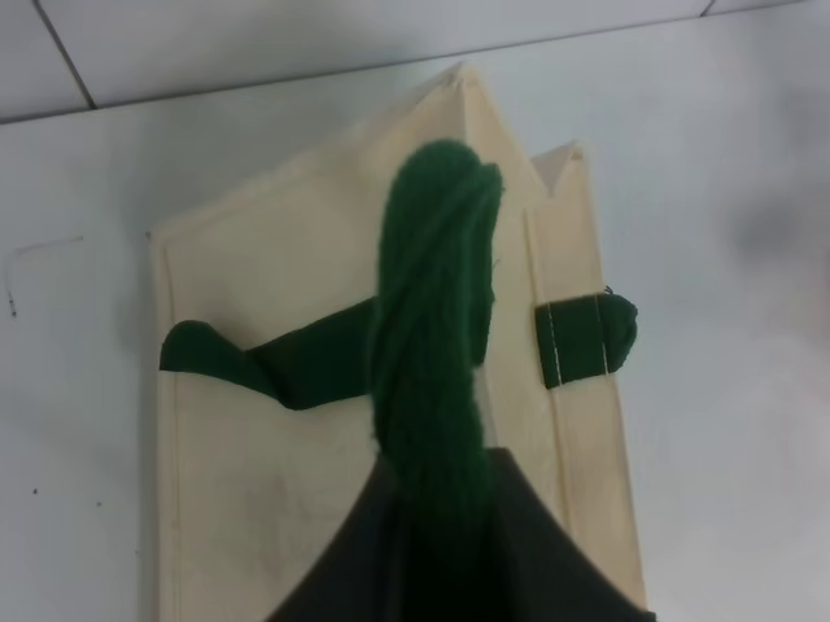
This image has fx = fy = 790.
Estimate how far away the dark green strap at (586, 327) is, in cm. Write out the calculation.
Real size ≈ 4.8 cm
Edge pixels: (581, 297), (595, 375)
Apparent size = √((595 − 581)² + (375 − 297)²) = 79 px
Distance = focal length × real size ÷ apparent size = 790 × 4.8 ÷ 79 = 48.0 cm
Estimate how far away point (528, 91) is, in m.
0.529
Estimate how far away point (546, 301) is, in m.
0.481
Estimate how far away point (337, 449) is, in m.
0.436
